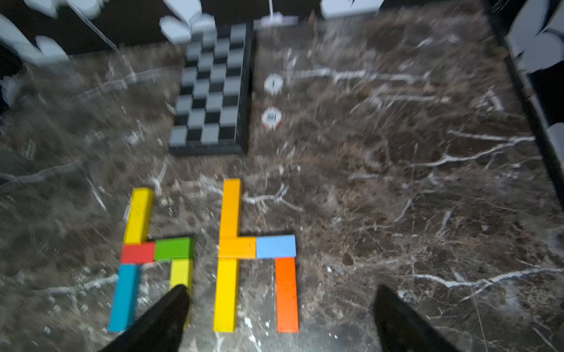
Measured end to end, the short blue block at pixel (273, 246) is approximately 59 mm.
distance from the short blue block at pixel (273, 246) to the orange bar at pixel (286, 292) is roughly 61 mm
